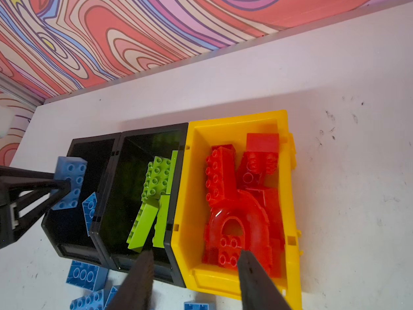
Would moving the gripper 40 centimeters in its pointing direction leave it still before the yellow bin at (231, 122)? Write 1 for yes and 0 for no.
0
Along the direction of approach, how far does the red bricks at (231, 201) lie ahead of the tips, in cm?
13.2 centimeters.
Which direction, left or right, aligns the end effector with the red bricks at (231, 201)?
Right.
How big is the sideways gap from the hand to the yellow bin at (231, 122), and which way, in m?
Right 0.048 meters.
